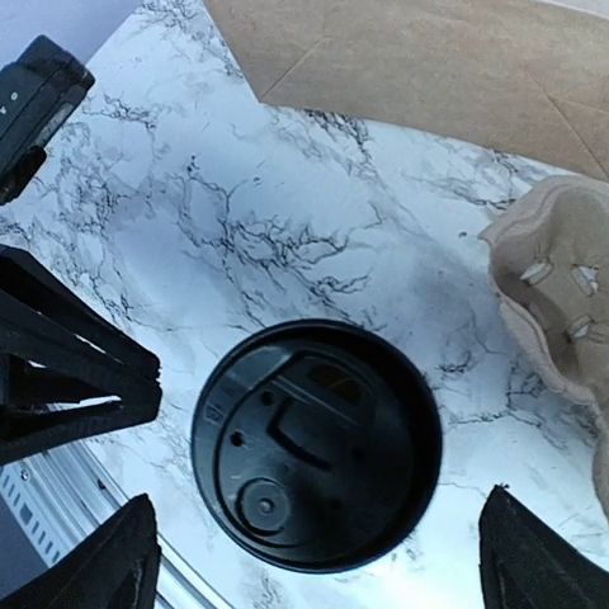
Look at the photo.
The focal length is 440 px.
With 81 mm more along my pointing direction, would I still be short of the lid at pixel x=317, y=438? Write 1 for yes and 0 for no.
0
